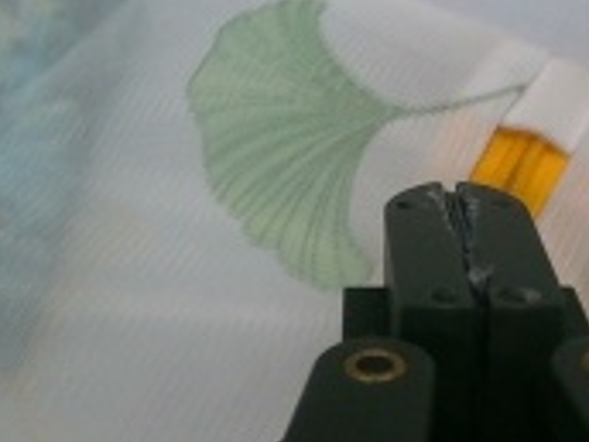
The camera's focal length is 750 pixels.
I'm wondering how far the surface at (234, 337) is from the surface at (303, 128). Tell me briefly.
Roughly 4.0 cm in a straight line.
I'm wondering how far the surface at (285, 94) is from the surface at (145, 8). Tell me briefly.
Roughly 3.6 cm in a straight line.
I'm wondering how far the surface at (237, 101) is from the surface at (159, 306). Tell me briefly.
Roughly 4.1 cm in a straight line.
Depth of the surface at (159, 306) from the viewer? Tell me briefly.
About 13.0 cm from the camera.
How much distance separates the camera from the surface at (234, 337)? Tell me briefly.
Roughly 12.6 cm from the viewpoint.
